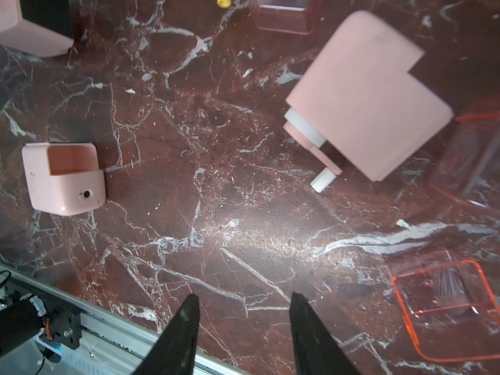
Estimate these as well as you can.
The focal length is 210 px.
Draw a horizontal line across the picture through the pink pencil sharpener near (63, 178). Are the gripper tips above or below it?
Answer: below
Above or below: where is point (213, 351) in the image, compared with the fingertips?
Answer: below
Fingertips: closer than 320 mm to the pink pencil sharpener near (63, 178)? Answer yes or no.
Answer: yes
